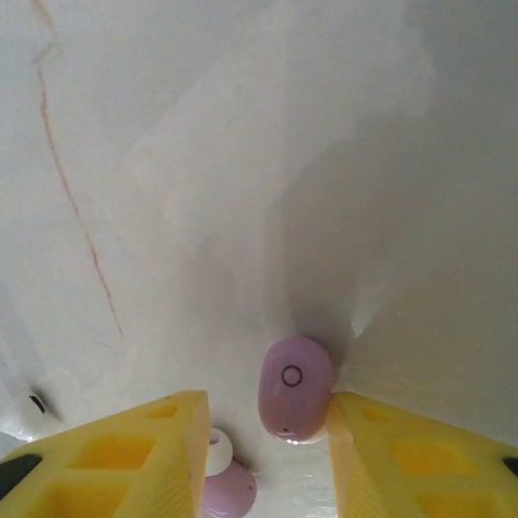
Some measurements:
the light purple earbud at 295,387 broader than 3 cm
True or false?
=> false
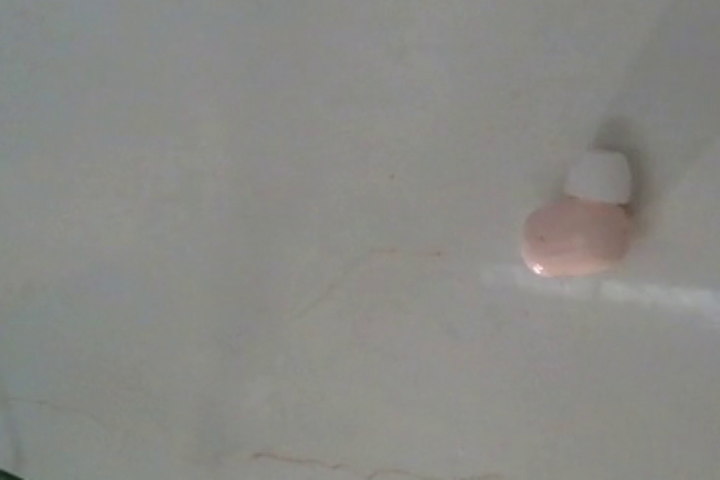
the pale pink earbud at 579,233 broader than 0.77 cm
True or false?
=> true
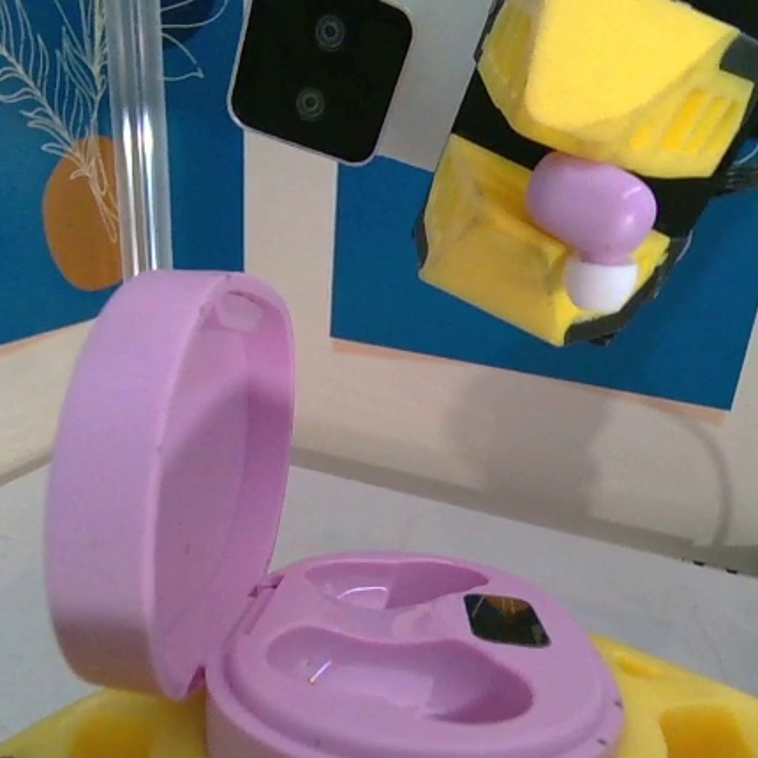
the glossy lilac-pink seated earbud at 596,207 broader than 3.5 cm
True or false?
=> false
